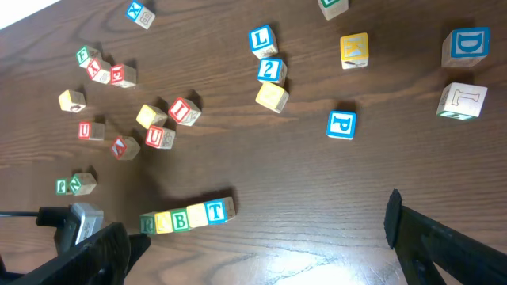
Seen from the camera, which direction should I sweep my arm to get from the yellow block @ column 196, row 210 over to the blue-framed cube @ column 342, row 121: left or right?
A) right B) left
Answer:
A)
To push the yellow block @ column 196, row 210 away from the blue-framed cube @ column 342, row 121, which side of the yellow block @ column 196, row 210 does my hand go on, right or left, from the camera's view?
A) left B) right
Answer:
B)
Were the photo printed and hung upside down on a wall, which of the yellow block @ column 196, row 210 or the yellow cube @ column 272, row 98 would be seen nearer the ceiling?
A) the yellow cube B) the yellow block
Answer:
B)
